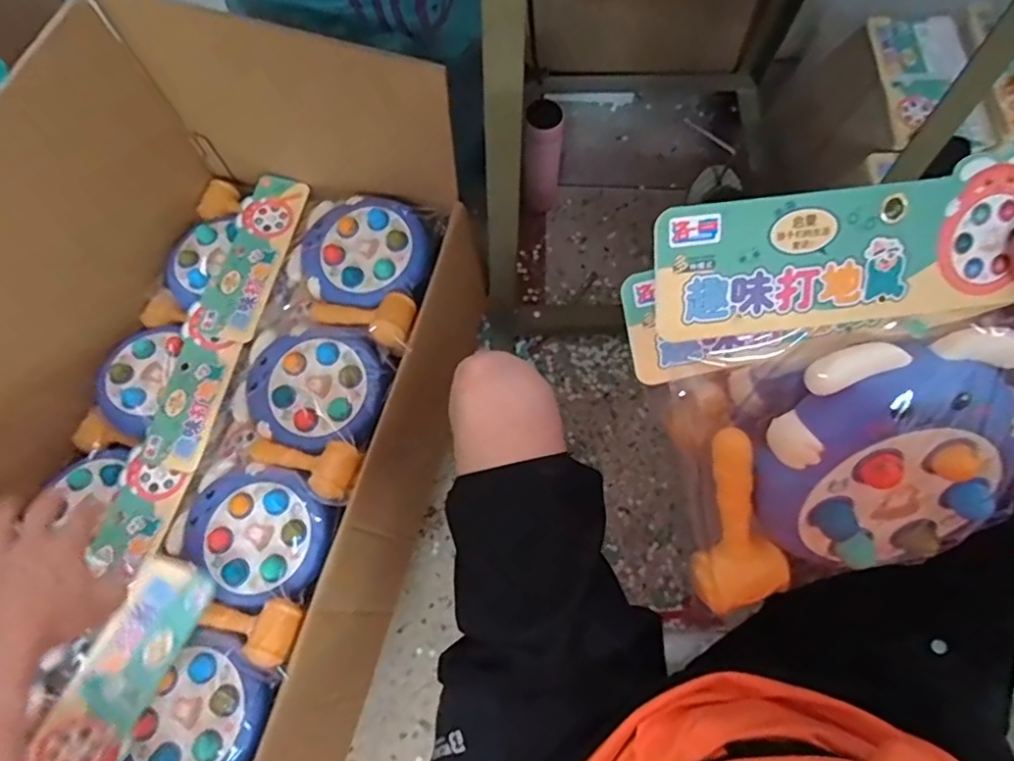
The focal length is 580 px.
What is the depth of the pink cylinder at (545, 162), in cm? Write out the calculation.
Edge pixels: (545, 98), (537, 212)
True size: about 19.6 cm
Size in pixels = sqrt((545 - 537)^2 + (212 - 98)^2) = 114 px
Distance from the camera = focal length * true size / size in pixels = 580 * 19.6 / 114 = 99.7 cm
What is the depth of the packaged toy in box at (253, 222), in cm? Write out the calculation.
Edge pixels: (288, 179), (223, 331)
True size: about 21.7 cm
Size in pixels = sqrt((288 - 223)^2 + (331 - 179)^2) = 165 px
Distance from the camera = focal length * true size / size in pixels = 580 * 21.7 / 165 = 76.3 cm
